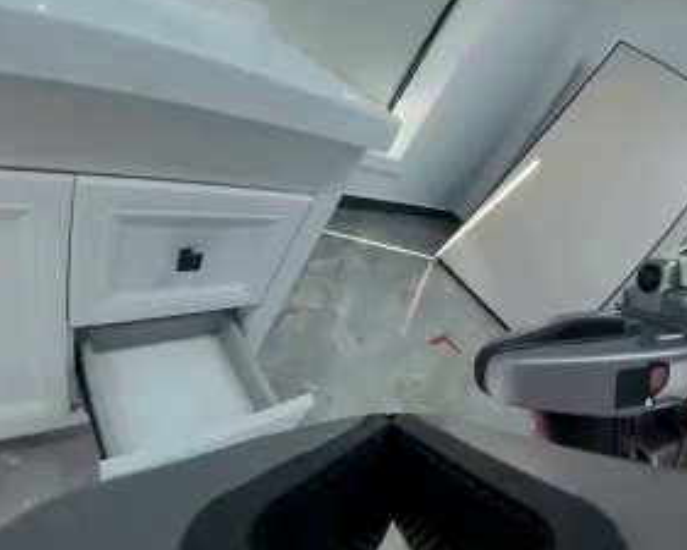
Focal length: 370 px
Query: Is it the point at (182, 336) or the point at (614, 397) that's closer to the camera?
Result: point at (614, 397)
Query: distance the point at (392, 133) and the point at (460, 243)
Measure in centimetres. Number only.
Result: 187.2
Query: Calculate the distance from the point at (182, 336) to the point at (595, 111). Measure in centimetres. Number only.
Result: 235.9
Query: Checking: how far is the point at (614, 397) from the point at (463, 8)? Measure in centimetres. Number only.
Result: 229.8
